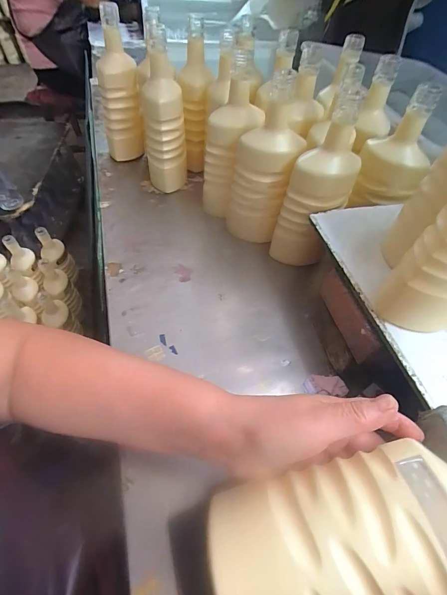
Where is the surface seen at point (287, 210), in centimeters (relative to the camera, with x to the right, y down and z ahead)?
(9.7, -13.1, 48.1)

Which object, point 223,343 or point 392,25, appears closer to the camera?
point 223,343

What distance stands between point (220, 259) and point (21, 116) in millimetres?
1568

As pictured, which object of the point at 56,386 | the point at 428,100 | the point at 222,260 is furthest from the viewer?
the point at 222,260

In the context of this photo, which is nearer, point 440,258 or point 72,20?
point 440,258

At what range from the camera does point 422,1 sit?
707 millimetres

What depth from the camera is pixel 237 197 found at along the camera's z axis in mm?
531

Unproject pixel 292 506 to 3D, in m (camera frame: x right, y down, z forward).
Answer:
(0.050, 0.153, 0.233)

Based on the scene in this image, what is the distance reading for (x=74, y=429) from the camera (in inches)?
11.10

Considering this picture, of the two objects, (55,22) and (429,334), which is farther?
(55,22)

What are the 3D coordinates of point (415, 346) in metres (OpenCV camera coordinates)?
(0.194, 0.050, 0.322)

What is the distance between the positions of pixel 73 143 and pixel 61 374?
5.349ft

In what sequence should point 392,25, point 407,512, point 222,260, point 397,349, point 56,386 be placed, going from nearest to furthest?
point 407,512 < point 56,386 < point 397,349 < point 222,260 < point 392,25

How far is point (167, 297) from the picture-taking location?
1.643ft

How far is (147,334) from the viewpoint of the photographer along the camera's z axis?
0.453 meters

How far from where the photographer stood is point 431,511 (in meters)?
0.201

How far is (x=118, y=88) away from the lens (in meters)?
0.583

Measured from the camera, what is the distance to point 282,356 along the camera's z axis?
1.465 ft

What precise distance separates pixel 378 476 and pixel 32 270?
1.044m

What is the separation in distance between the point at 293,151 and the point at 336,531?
43.7 cm

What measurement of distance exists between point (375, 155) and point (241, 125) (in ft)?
0.681

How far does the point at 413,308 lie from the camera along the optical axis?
0.312 m

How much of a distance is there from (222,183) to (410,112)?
287mm
